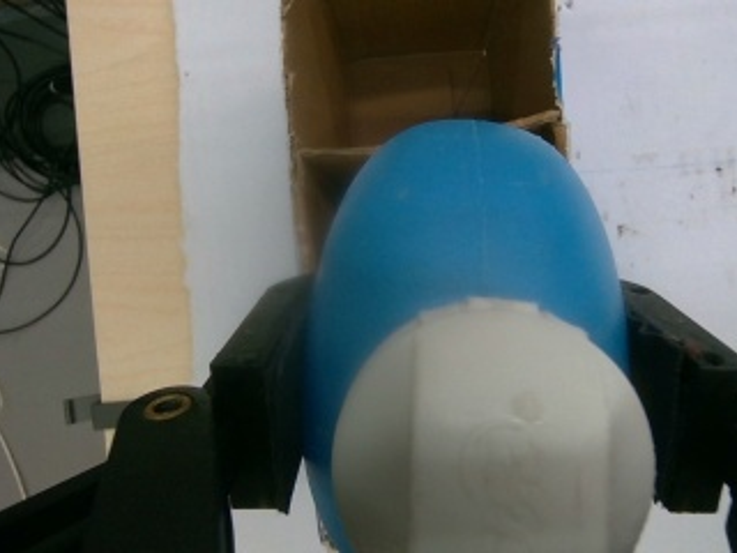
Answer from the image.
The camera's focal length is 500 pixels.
Let me know the depth of the spot at pixel (344,464). Use centimetres.
6.1
What distance is the spot at pixel (42,33) from the camera at (centimetres)?
106.3
What's the distance to the spot at pixel (374,335) from the camera position (centimetres)?
7.2
Depth reading at the spot at pixel (72,146) (centimetres)?
107.8
